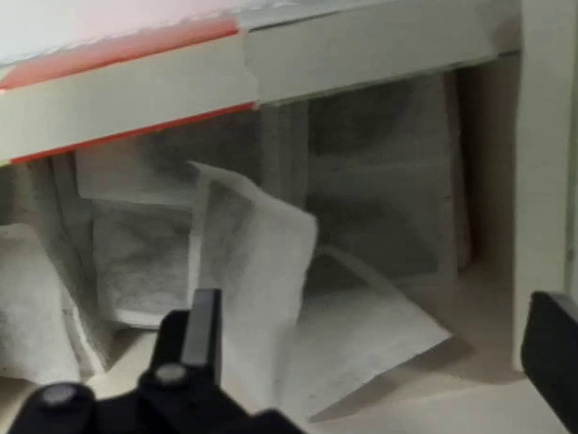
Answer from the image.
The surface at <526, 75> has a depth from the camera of 185 millimetres.
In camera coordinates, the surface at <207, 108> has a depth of 181 millimetres.
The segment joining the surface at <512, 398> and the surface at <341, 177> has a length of 99 millimetres.
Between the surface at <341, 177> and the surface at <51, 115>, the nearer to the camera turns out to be the surface at <51, 115>.
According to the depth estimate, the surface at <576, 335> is 147 millimetres from the camera.
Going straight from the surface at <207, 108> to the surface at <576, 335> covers 103 millimetres.
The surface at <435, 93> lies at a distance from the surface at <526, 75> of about 68 millimetres.
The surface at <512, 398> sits 226 millimetres from the camera.
